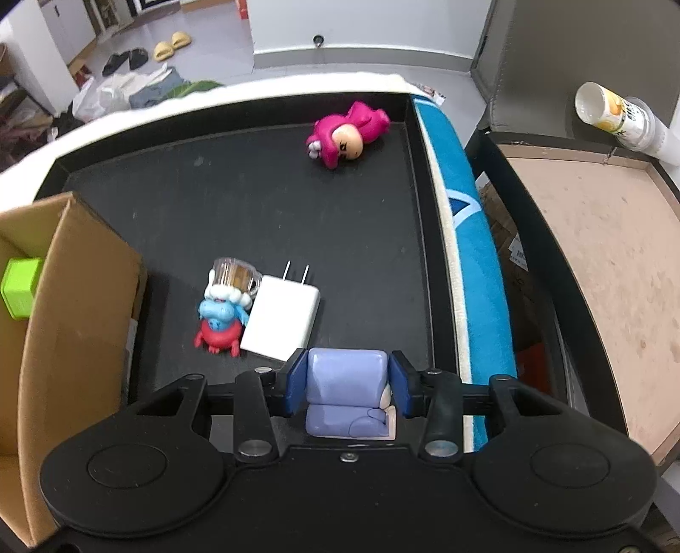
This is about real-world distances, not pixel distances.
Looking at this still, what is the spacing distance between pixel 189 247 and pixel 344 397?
172 mm

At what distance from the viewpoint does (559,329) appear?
0.221 meters

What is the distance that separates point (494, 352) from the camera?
0.187 metres

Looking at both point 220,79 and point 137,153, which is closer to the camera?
point 137,153

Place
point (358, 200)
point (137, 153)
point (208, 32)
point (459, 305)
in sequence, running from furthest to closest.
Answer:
point (208, 32)
point (137, 153)
point (358, 200)
point (459, 305)

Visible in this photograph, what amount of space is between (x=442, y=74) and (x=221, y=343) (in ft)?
4.464

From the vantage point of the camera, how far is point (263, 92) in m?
0.296

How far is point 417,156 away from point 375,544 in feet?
0.812

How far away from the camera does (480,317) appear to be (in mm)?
198

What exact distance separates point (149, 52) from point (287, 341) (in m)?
2.054

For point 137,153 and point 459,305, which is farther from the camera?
point 137,153

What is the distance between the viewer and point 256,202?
23.5cm

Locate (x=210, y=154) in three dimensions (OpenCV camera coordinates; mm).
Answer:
(-132, -118, 258)

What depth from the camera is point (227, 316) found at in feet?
0.595

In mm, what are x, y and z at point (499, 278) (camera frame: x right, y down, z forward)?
(111, -1, 220)

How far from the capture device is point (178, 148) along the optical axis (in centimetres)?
26.4

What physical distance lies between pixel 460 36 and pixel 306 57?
2.115 feet

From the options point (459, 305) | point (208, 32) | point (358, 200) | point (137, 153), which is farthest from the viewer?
point (208, 32)

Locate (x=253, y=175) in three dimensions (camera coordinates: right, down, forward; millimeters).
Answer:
(-82, -88, 246)

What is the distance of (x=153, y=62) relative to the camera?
1133 millimetres

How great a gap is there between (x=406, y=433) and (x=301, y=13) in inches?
52.39

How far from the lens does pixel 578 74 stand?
0.281m

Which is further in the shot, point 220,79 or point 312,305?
point 220,79
